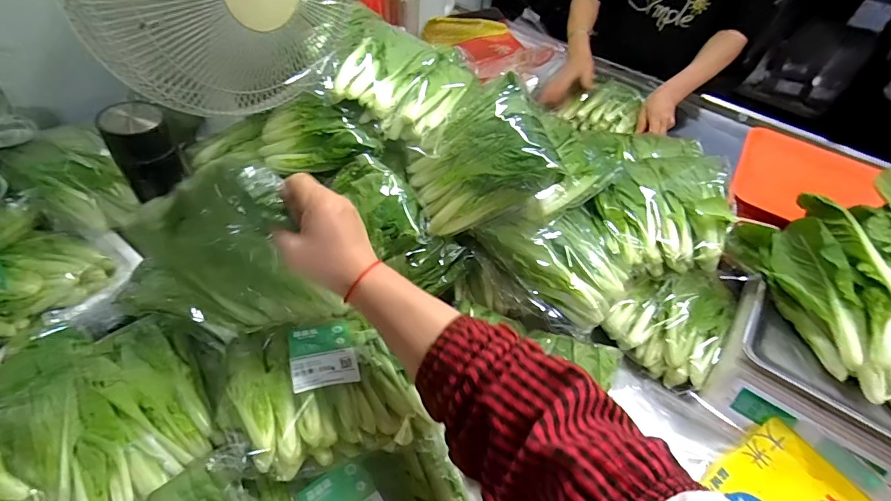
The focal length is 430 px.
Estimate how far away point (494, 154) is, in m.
0.52
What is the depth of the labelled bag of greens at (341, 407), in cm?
41.8
